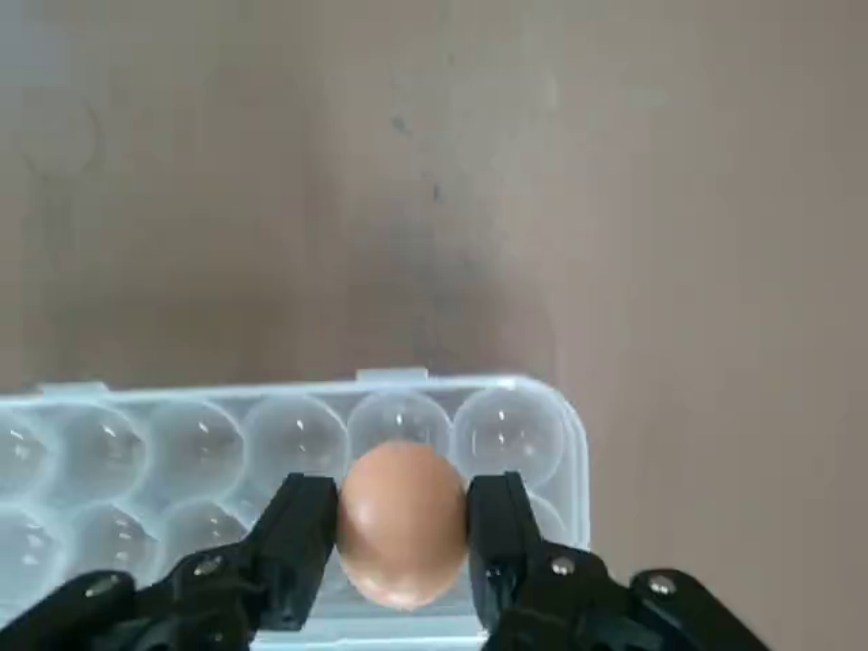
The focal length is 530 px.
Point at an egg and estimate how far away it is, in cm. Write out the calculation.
Position in the image: (402, 522)
Endpoints: (401, 441), (401, 609)
Apparent size = 609 - 441 = 168 px
Physical size: about 4.0 cm
Depth = focal length * physical size / apparent size = 530 * 4.0 / 168 = 12.6 cm
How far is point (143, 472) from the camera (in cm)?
24.5
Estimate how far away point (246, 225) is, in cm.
25.6
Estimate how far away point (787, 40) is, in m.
0.24
